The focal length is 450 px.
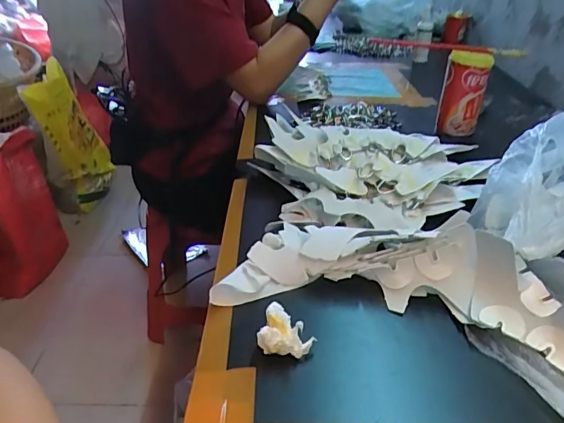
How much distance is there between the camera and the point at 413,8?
1.325 meters

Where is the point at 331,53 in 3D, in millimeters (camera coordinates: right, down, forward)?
(130, -415, 1182)

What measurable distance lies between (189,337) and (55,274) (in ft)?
1.722

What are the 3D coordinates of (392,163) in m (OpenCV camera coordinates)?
(0.136, -0.059, 0.553)

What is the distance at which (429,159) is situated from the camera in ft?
1.823

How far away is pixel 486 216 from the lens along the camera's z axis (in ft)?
1.542

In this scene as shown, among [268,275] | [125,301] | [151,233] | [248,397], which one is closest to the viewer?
[248,397]

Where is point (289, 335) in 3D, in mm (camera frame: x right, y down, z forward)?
(6, 99, 357)

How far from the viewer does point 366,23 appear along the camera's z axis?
146.7cm

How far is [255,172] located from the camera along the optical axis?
618 millimetres

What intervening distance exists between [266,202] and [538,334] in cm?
32.6

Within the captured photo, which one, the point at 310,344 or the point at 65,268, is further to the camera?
the point at 65,268

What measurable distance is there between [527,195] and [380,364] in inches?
8.28

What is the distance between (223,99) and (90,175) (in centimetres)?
99.3

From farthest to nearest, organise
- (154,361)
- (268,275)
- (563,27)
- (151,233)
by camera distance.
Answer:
(154,361), (151,233), (563,27), (268,275)

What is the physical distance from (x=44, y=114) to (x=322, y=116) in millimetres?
1088

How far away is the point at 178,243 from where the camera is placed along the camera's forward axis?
109.0cm

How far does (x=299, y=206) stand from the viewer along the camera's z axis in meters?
0.530

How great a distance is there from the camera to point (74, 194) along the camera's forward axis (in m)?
1.705

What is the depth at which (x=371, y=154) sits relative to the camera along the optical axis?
560mm

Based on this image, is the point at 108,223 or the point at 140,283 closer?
the point at 140,283

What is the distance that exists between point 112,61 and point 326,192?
1.705 m

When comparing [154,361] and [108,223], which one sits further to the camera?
[108,223]
